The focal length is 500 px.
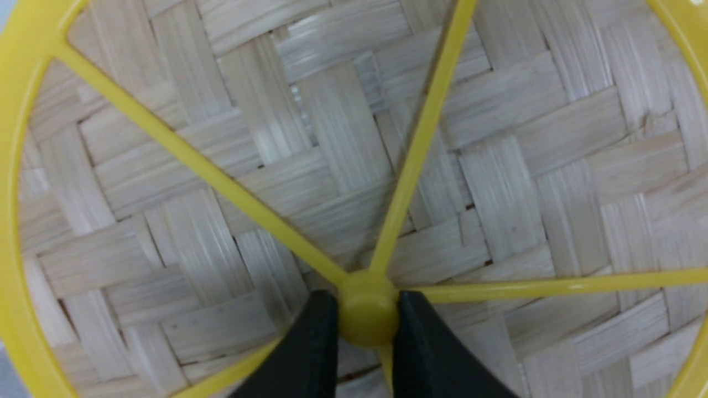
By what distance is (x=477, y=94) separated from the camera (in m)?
0.13

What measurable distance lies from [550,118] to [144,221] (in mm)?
110

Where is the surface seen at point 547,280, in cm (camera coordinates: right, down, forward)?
(5.3, 2.1, 13.9)

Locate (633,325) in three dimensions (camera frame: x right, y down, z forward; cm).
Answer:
(7.8, 3.4, 14.1)

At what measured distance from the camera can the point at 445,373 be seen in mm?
81

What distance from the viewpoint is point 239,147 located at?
130 millimetres

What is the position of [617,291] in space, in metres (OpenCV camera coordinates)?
(0.073, 0.024, 0.140)

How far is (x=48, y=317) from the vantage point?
0.445 ft

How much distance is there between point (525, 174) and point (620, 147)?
0.088 feet

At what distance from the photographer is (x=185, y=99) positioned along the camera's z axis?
12.8cm

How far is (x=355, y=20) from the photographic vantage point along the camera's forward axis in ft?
0.41

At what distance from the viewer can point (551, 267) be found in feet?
0.46

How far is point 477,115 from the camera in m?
0.13

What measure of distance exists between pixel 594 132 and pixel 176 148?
11.0cm

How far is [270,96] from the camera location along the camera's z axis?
0.421ft

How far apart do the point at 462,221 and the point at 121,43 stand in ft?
0.32

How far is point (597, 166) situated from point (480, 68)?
0.04 m

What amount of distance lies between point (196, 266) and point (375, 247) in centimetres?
4.9
